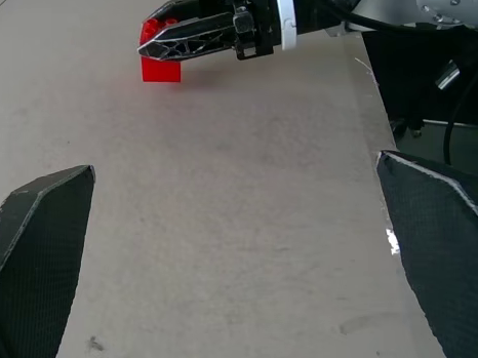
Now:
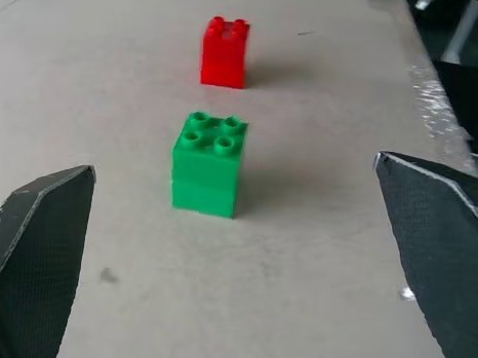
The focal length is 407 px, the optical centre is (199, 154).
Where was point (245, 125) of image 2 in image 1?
moved
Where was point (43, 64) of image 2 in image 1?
[6, 114]
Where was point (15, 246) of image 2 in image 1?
on the gripper
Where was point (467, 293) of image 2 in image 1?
on the gripper
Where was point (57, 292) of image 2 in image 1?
on the gripper
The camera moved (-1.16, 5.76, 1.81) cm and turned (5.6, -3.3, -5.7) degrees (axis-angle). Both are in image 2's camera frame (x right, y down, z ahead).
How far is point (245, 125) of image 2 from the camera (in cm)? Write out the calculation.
In image 1: it moved, so can't triangulate
Depth by eye ≈ 20.4 cm
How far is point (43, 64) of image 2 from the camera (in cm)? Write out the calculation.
In image 1: (6, 114)
Lens distortion: small
With the camera's turn undone = (6, 114) rotated by (-5.6, 3.3, 5.7) degrees = (38, 137)
Shift in y = 137 - 64 = 73 px
Pixels from centre = 137 - 154 = -17 px
Depth = (focal length · move down - pixels from centre · move ahead) / shift = (407 · 5.76 - (-17) · 1.81) / 73 = (2344.32 - (-30.77)) / 73 = 2375.09 / 73 = 32.5 cm
